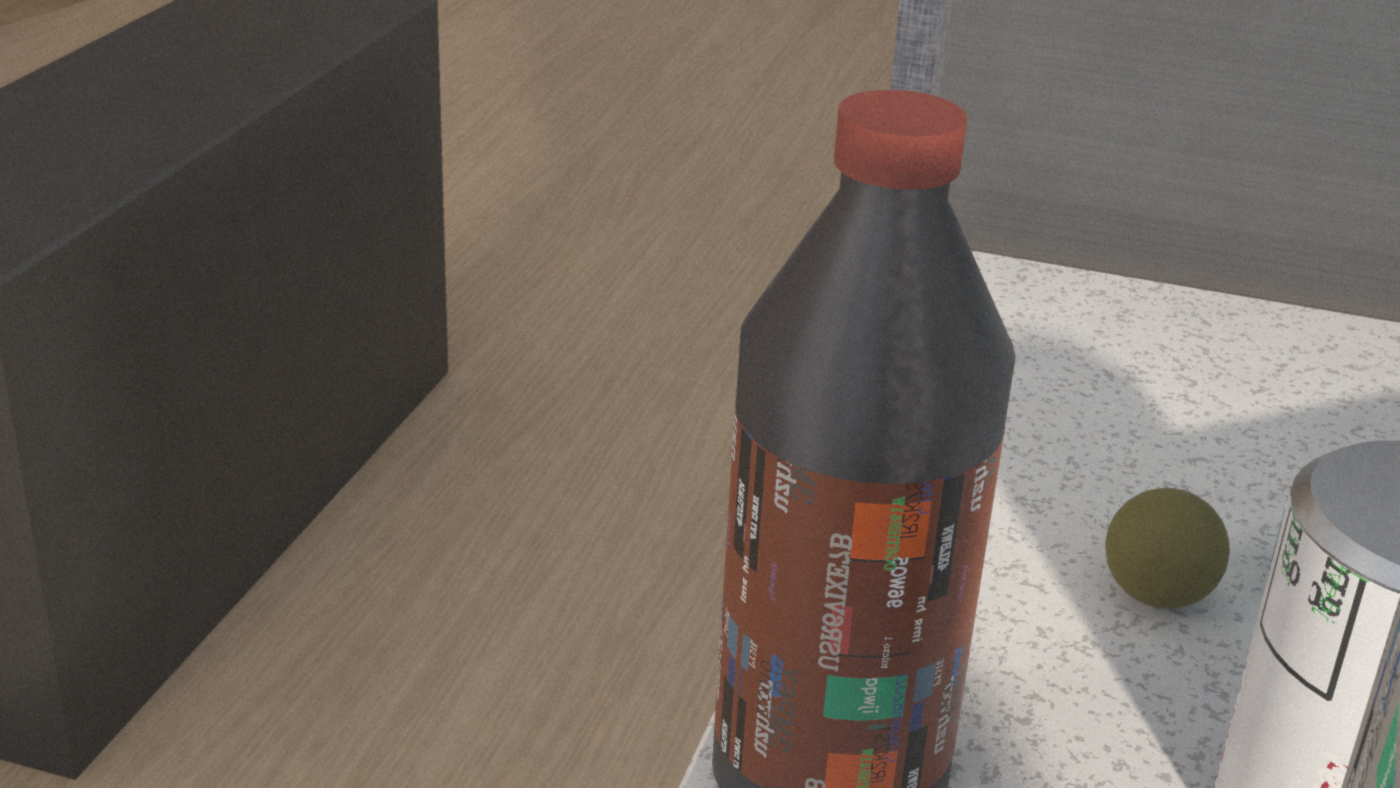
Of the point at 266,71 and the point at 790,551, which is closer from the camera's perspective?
the point at 790,551

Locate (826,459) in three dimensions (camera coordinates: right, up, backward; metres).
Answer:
(0.030, -0.016, -0.416)

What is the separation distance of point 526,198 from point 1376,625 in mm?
2306

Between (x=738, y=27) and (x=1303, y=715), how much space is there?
121.42 inches

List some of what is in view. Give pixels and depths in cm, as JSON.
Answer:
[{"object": "ball", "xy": [1167, 548], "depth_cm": 55.5}]

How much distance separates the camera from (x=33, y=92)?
63.96 inches

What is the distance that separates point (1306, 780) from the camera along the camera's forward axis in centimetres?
44.8

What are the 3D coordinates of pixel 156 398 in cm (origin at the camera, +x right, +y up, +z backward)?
(-47.8, -0.4, -152.9)

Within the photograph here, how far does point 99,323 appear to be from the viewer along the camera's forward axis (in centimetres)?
142.4

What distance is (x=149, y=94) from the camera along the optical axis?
163.4cm

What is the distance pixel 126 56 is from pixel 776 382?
4.815ft

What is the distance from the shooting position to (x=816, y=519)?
425 millimetres

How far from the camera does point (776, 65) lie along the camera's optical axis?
127.42 inches

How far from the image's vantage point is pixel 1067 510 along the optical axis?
2.061 feet

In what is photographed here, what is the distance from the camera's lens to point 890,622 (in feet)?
1.434

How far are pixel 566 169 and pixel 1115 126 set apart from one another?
2.005 metres

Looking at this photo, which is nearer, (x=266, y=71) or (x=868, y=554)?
(x=868, y=554)

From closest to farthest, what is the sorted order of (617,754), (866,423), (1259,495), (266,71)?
(866,423) → (1259,495) → (617,754) → (266,71)
